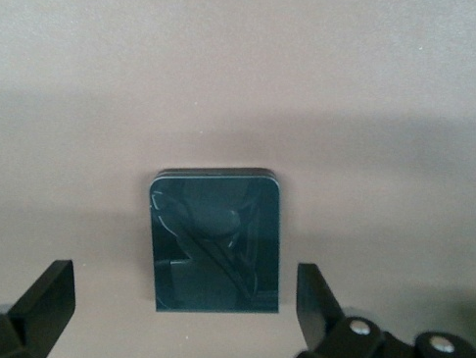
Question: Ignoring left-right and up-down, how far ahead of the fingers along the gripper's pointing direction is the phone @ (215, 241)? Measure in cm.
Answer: 4.6

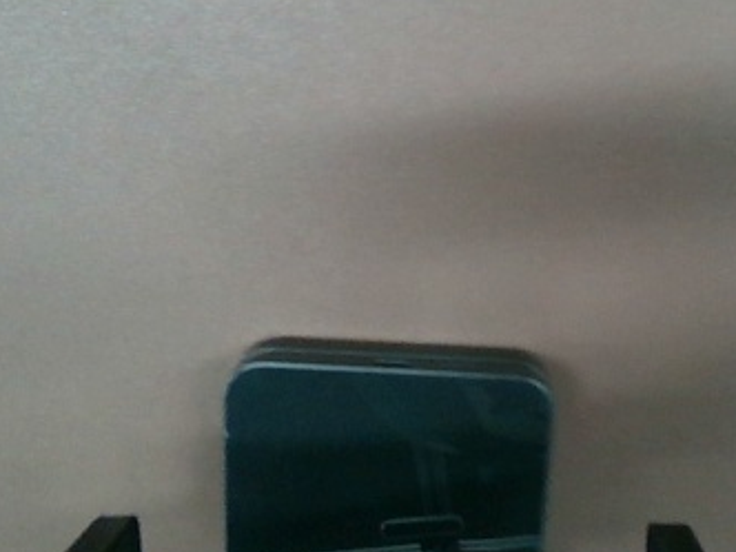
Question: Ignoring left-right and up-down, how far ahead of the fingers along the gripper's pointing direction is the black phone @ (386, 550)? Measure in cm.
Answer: 2.3

